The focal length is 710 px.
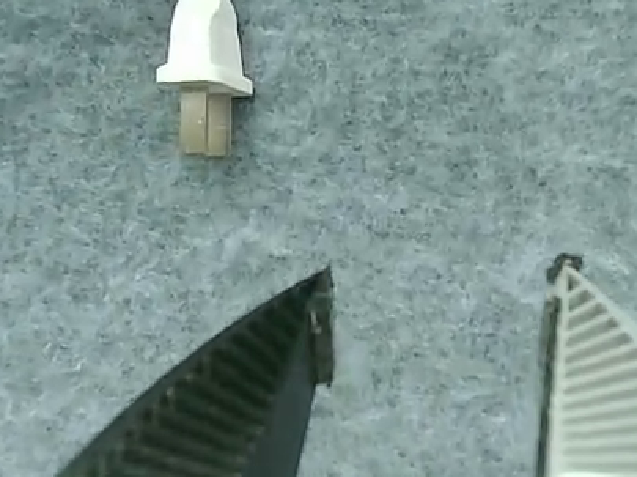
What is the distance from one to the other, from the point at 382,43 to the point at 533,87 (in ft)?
0.119

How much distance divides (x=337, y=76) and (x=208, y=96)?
32 millimetres

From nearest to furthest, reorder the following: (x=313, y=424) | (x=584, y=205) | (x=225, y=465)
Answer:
1. (x=225, y=465)
2. (x=584, y=205)
3. (x=313, y=424)

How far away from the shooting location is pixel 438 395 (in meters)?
0.178

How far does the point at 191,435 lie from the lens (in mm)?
94

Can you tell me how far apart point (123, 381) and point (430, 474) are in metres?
0.082

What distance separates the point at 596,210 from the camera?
16.4 cm

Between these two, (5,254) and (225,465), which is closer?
(225,465)

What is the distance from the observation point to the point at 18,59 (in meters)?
0.175

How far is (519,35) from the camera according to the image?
0.157 meters

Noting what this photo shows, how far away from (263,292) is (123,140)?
0.051 metres

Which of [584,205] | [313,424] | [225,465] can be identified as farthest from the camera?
[313,424]

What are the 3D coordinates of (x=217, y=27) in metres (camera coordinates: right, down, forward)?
(-0.022, -0.046, 0.154)

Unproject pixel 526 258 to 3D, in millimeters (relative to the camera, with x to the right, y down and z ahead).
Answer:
(50, 5, 168)

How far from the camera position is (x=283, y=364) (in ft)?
0.367

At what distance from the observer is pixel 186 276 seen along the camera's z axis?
18.1 centimetres

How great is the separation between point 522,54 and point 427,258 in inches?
2.09

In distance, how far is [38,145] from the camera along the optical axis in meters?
0.179

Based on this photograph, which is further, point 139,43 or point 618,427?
point 139,43

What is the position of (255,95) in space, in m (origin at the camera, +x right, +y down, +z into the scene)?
(-0.015, -0.034, 0.170)

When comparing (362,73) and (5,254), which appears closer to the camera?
(362,73)

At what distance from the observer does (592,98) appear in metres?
0.158

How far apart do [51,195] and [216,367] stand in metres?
0.094
